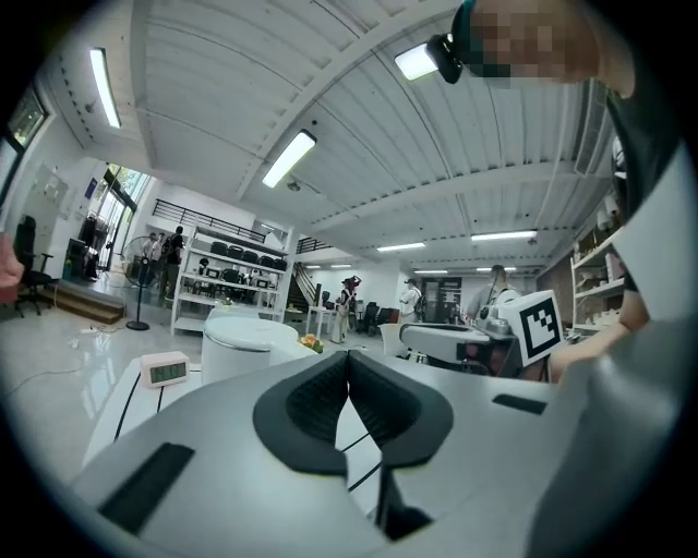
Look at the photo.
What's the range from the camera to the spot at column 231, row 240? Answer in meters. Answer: From where the picture was taken, the spot at column 231, row 240 is about 2.727 m away.
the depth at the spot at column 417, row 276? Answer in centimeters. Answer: The spot at column 417, row 276 is at a depth of 549.3 cm.
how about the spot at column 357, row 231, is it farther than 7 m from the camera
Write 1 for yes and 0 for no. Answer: 0
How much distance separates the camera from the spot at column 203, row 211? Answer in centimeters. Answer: The z-distance from the camera to the spot at column 203, row 211 is 552.2 cm.
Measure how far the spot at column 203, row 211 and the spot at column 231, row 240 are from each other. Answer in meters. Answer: Measured point to point, the spot at column 203, row 211 and the spot at column 231, row 240 are 5.333 m apart.
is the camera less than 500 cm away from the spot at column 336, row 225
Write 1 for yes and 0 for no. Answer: 1
